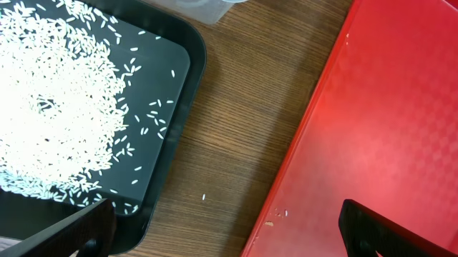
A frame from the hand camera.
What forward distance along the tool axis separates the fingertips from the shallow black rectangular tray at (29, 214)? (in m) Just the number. 0.066
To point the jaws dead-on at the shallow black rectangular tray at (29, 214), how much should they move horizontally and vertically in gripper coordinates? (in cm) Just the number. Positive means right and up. [-16.1, -7.2]
